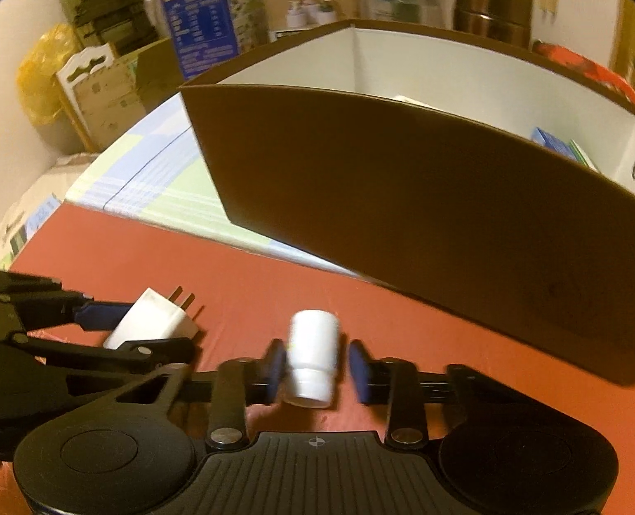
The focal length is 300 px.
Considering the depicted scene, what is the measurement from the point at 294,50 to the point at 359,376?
0.25 meters

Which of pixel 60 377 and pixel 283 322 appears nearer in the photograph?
pixel 60 377

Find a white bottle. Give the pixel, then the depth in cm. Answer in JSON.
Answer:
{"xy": [313, 355], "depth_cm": 12.6}

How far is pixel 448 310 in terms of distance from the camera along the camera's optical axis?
17.9 centimetres

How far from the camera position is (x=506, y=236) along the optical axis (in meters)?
0.11

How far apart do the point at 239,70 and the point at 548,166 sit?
0.20 metres

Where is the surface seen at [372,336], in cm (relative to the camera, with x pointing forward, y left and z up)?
(17.4, -3.2, -4.6)

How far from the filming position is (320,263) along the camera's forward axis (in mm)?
209

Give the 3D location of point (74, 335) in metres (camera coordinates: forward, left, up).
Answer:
(0.187, 0.197, -0.060)

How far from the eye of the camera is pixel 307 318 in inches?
5.41

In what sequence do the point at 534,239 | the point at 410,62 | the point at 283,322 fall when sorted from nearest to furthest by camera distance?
the point at 534,239 < the point at 283,322 < the point at 410,62

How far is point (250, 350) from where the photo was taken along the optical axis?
17.5 centimetres

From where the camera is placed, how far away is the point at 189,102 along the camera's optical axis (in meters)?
0.15

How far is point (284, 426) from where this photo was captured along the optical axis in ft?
0.48

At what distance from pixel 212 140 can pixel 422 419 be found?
0.18m

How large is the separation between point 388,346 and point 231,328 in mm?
96

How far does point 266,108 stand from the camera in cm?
13.2

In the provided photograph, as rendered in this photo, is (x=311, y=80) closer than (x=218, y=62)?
Yes
